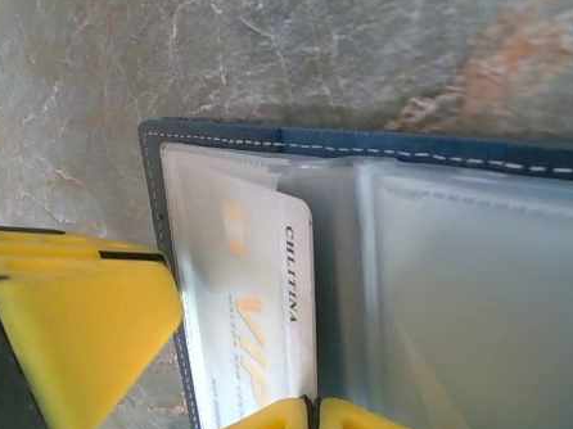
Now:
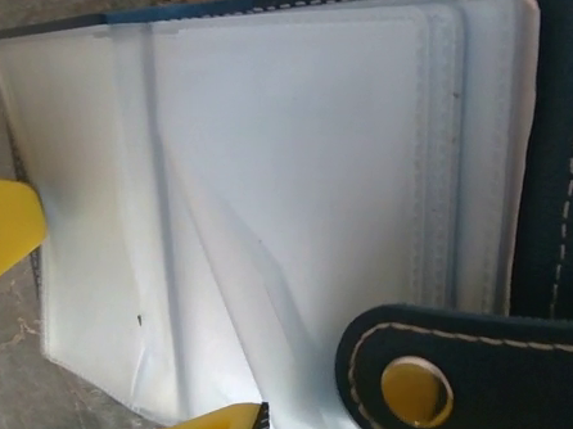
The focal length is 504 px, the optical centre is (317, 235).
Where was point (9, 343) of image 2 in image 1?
[170, 410]
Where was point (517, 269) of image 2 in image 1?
out of view
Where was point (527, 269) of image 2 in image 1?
out of view
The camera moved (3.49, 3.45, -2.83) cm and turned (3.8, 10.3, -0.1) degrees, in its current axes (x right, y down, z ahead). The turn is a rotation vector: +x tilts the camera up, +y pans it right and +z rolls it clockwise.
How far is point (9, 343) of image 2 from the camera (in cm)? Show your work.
Same point in image 1: (170, 410)
Lens distortion: small
With the camera's turn undone = (170, 410) rotated by (-3.8, -10.3, 0.1) degrees = (59, 463)
Shift in y = 463 - 343 = 120 px
Pixels from centre = 463 - 235 = 228 px
Depth = (focal length * move down - pixels from centre * move ahead) / shift = (504 * 3.45 - 228 * (-2.83)) / 120 = (1738.8 - (-645.24)) / 120 = 2384.04 / 120 = 19.9 cm
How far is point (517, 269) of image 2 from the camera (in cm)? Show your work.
Same point in image 1: out of view, so can't triangulate
Depth by eye: about 7.2 cm
